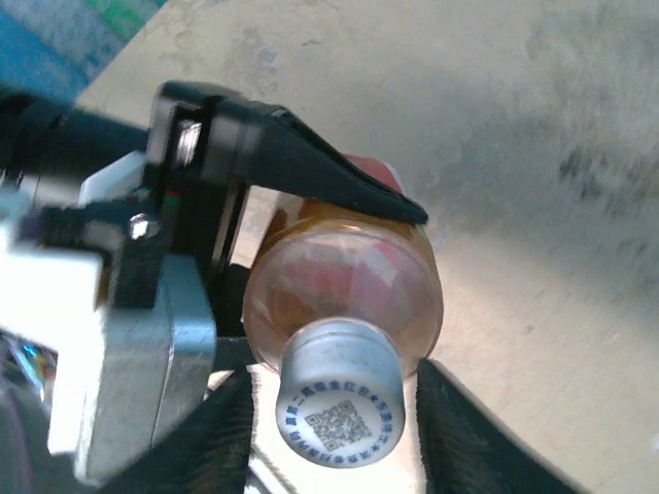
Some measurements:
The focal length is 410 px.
Input: Which of the amber bottle at <344, 279> and the white bottle cap at <340, 408> sits nearer to my fingertips?
Output: white bottle cap
